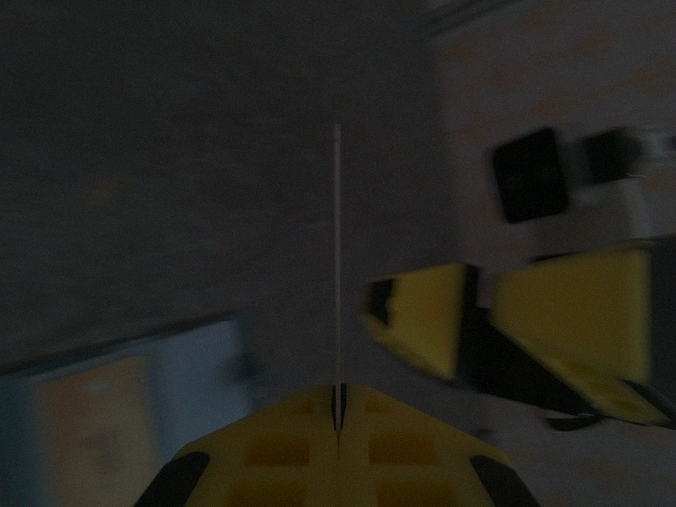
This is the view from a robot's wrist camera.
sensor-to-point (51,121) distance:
23.2 centimeters
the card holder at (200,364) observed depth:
28.2 centimeters
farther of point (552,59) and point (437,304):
point (552,59)
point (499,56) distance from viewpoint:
69.0 centimeters
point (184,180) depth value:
29.6 centimeters
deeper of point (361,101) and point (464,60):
point (464,60)
